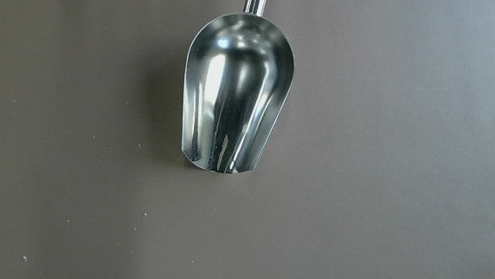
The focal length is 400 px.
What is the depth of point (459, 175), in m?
0.390
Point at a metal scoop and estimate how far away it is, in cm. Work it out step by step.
Position in the image: (240, 64)
Edge pixels: (195, 36), (290, 48)
Size in the image = √((290 − 195)² + (48 − 36)²) = 96 px
Actual size ≈ 8.4 cm
Depth = focal length × actual size ÷ size in the image = 400 × 8.4 ÷ 96 = 35.0 cm
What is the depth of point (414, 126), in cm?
39.5
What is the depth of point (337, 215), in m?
0.379
